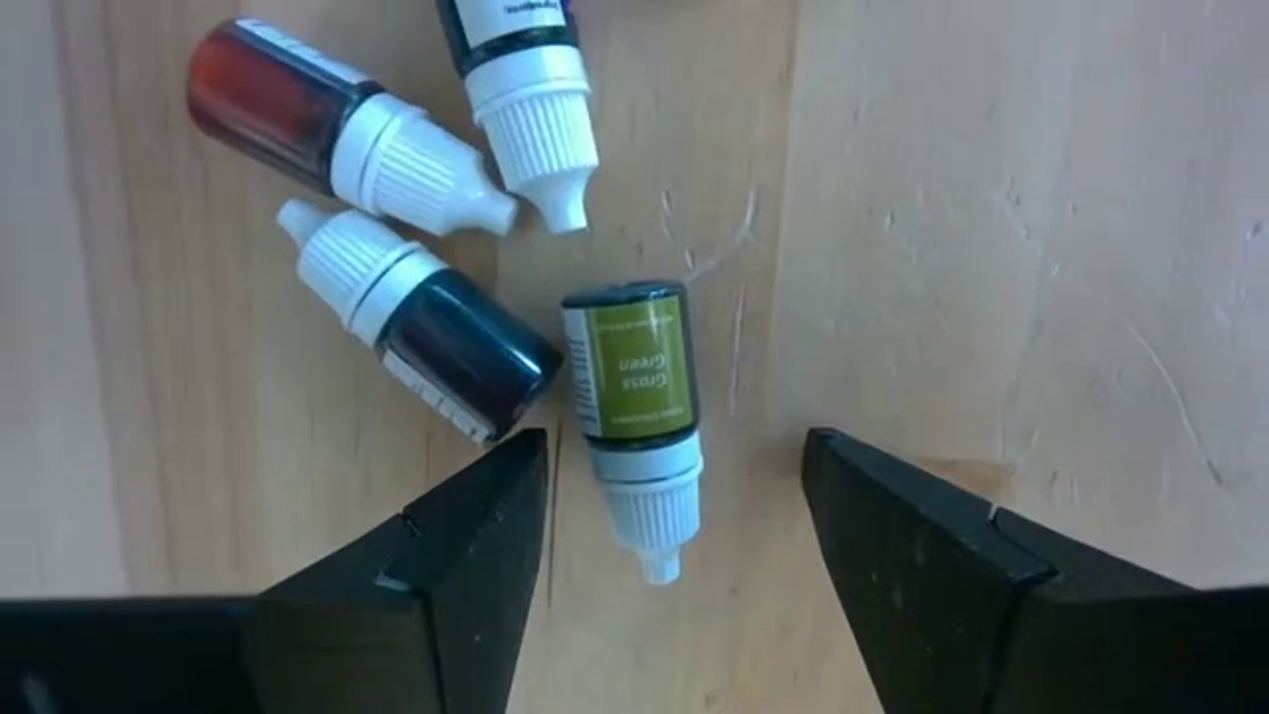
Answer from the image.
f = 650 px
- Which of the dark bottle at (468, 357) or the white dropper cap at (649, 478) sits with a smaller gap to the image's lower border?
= the white dropper cap
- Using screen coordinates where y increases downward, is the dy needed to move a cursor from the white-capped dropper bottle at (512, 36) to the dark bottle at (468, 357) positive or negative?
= positive
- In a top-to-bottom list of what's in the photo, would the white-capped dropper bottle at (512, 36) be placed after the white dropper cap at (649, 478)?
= no
